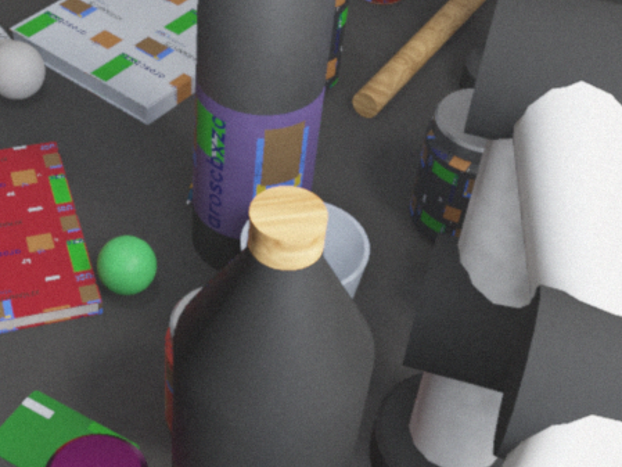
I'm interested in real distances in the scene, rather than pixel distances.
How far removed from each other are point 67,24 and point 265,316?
638mm

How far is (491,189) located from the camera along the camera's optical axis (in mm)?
563

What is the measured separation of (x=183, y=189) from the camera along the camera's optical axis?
0.875m

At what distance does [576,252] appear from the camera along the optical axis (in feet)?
1.568

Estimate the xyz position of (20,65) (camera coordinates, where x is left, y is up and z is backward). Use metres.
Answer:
(0.243, 0.140, -0.901)

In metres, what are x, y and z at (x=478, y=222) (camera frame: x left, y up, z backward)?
(-0.087, 0.006, -0.573)

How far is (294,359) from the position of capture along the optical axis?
433 millimetres

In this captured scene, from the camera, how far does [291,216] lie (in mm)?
415

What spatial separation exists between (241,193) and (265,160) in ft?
0.114

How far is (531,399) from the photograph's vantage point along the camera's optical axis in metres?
0.443

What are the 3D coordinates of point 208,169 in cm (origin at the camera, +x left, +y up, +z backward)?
(7.1, 4.4, -75.5)

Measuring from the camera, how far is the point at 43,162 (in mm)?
862

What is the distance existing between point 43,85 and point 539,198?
57.6 cm

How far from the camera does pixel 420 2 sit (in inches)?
43.32

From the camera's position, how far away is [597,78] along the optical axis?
513 mm
